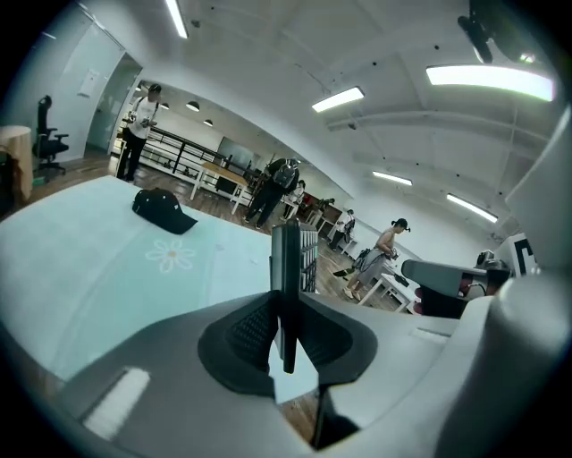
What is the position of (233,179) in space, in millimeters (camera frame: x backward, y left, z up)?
(-2526, 1043, 945)

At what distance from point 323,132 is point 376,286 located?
433.9cm

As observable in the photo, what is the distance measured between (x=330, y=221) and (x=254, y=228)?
427.2cm

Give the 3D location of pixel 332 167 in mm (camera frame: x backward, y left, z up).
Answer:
(-4403, -1673, 2078)

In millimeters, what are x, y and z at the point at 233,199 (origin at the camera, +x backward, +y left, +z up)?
(-3562, 1442, 759)

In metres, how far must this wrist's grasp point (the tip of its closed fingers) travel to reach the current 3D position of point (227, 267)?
0.416

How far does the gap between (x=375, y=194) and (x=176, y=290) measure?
593.6 centimetres

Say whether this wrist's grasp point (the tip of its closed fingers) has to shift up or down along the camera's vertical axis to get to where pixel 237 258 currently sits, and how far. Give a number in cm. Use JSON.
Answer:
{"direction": "down", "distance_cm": 7.9}

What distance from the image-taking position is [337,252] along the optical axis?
471.7cm

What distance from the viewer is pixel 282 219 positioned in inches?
186.03

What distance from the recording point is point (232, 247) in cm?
58.2

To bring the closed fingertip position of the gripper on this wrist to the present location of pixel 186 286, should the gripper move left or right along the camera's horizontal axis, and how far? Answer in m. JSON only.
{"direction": "left", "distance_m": 0.274}

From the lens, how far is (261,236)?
0.853 m

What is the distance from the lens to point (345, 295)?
7.440ft

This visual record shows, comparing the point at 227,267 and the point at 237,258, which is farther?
the point at 237,258

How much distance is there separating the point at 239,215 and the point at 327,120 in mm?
3760

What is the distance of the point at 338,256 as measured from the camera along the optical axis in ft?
14.248

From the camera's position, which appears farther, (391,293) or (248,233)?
(391,293)

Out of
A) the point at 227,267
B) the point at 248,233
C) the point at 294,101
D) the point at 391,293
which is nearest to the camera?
the point at 227,267

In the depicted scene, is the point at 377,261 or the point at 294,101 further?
the point at 294,101

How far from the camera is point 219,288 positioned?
35.6cm

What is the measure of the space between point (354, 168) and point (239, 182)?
14.424ft

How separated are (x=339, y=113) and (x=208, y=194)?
401.9cm

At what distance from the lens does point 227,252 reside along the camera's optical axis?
52.9 centimetres

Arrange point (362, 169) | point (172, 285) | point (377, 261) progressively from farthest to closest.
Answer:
point (362, 169) > point (377, 261) > point (172, 285)

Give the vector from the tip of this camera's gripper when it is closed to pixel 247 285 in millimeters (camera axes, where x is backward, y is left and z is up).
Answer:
(-318, 139, -150)

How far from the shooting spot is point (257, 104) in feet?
8.891
